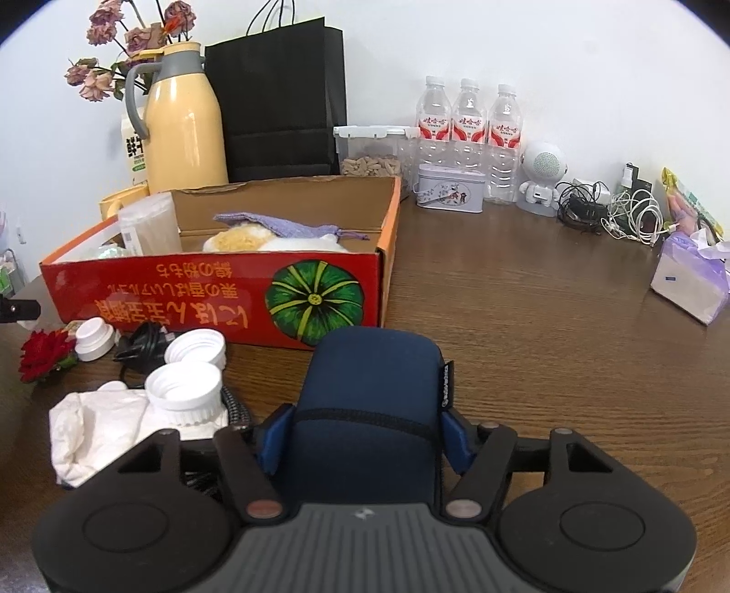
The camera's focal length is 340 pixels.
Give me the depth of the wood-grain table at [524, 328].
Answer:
24.4 cm
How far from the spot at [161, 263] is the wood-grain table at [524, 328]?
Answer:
26.6 cm
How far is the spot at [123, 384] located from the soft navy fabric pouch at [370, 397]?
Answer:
16.8 cm
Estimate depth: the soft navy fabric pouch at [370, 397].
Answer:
12.5 cm
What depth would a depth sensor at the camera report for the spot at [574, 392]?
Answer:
18.8 cm
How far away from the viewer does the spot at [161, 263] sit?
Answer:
18.9 cm
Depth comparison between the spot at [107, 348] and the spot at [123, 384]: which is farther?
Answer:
the spot at [107, 348]
